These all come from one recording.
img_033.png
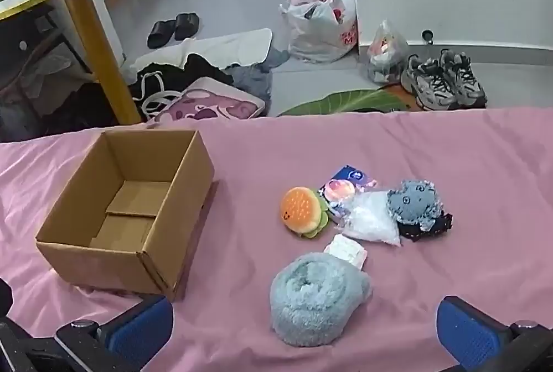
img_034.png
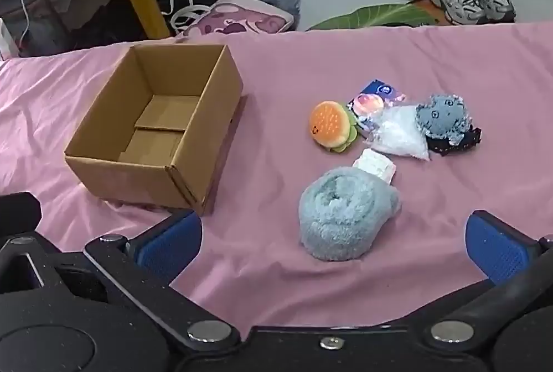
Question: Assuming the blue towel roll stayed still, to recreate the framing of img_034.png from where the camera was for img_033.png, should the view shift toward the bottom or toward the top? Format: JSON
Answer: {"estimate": "toward the bottom"}

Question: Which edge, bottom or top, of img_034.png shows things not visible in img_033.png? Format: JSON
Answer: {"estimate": "bottom"}

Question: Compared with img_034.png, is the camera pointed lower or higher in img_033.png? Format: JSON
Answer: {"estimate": "higher"}

